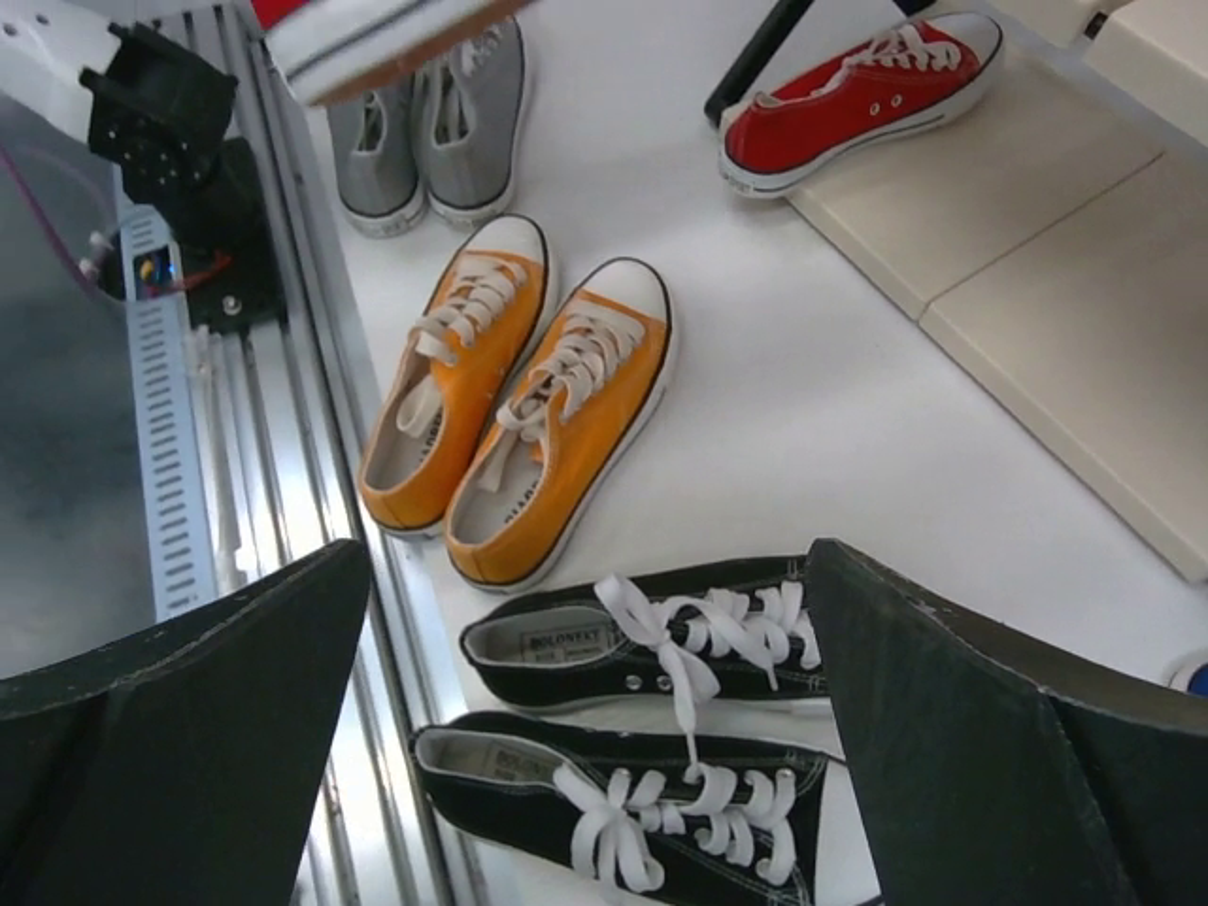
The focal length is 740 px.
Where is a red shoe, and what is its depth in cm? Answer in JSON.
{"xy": [916, 76], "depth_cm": 52.0}
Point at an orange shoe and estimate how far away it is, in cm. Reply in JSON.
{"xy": [593, 385], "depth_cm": 44.7}
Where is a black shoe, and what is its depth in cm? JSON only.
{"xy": [714, 631], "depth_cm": 35.7}
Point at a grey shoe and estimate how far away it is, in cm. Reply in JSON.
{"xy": [476, 89], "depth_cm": 56.1}
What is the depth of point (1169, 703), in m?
0.073
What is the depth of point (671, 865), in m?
0.331
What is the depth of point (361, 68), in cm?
29.9
